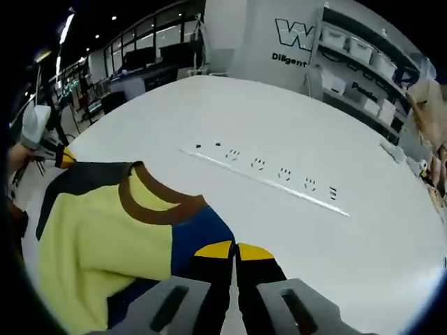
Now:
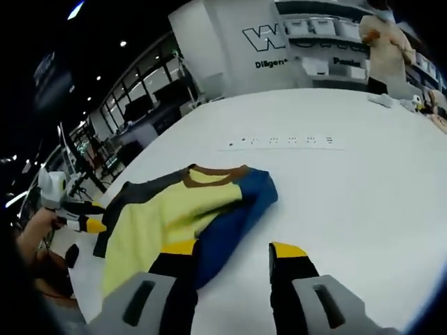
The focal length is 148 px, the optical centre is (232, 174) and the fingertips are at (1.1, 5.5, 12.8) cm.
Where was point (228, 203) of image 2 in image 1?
[147, 269]
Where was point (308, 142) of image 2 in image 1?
[305, 186]
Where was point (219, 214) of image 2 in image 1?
[135, 284]
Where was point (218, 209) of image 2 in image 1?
[133, 274]
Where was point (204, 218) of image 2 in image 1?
[116, 279]
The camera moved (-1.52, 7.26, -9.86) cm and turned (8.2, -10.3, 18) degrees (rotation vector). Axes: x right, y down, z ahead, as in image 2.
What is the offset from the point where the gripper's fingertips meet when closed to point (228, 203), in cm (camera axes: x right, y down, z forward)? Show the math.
Same point in image 1: (147, 269)
Lens distortion: too large to triangulate
Depth by eye: about 17.9 cm
Right of the camera = (x - centre x) * depth / focal length = (228 - 232) * 17.9 / 148 = -0.5 cm
Down from the camera = (y - centre y) * depth / focal length = (203 - 174) * 17.9 / 148 = 3.5 cm
Offset = (right, down, depth) - fingertips = (-0.5, 3.5, 17.9) - (1.1, 5.5, 12.8) = (-1.6, -2.0, 5.1) cm
Between the fingers? no
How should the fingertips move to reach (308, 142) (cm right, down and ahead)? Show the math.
Same point in image 1: (305, 186)
Lens distortion: too large to triangulate
Depth by eye: about 27.4 cm
Right of the camera: about 15.9 cm
Down from the camera: about -6.8 cm
Offset = (right, down, depth) - fingertips = (15.9, -6.8, 27.4) - (1.1, 5.5, 12.8) = (14.8, -12.3, 14.6) cm
Between the fingers? no
